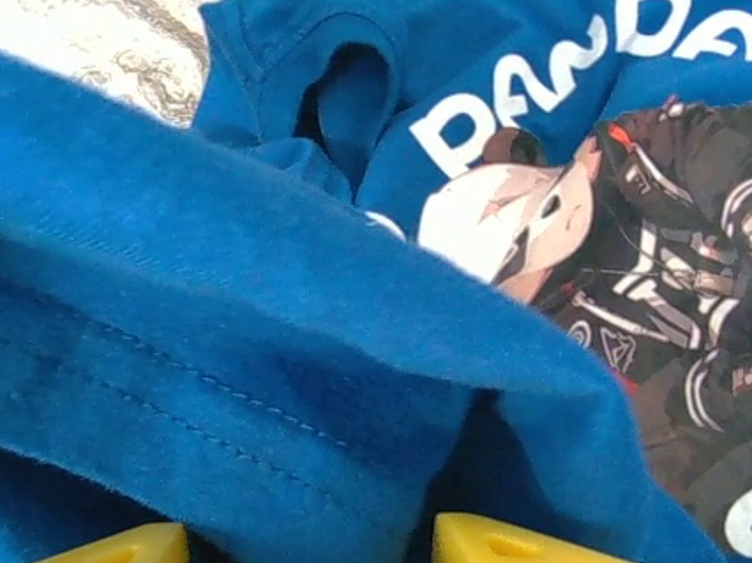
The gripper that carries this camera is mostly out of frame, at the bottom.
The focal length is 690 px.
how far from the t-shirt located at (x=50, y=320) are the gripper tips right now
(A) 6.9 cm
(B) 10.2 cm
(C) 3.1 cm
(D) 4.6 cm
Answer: D
